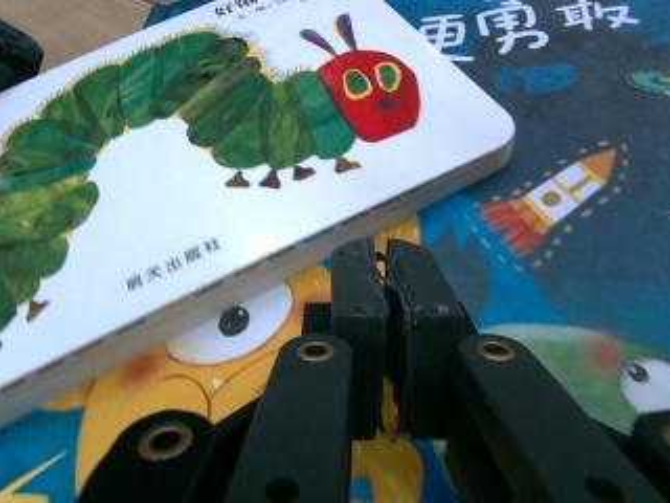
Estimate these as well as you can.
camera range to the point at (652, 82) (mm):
131
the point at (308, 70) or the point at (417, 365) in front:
point at (417, 365)
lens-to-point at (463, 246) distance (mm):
116
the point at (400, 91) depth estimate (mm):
135
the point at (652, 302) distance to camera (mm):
99
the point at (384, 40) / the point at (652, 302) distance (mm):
109
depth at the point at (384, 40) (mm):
148
